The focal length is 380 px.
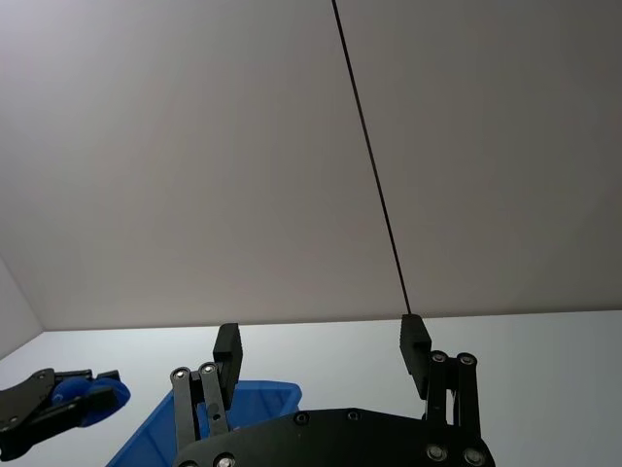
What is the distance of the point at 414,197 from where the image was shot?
0.52 meters

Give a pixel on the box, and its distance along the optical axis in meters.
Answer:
(267,394), 0.426 meters

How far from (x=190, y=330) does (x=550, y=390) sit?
605mm

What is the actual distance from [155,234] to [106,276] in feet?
0.65

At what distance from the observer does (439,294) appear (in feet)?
1.84

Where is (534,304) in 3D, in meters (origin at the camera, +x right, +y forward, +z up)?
(0.305, 0.515, -0.095)

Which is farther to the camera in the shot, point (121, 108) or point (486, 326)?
point (121, 108)

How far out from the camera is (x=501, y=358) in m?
0.46

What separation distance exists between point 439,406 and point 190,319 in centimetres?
72.0

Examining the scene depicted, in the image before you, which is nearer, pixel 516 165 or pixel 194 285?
pixel 516 165

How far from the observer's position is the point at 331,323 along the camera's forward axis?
635mm

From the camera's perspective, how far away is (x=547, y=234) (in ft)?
1.55

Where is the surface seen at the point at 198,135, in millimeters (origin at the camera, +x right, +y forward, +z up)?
(-174, 602, 155)

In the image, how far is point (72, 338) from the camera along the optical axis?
866mm

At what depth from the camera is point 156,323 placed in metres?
0.82

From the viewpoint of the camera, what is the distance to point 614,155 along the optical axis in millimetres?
411

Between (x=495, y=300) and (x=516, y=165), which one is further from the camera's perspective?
(x=495, y=300)

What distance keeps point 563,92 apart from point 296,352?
48.0cm
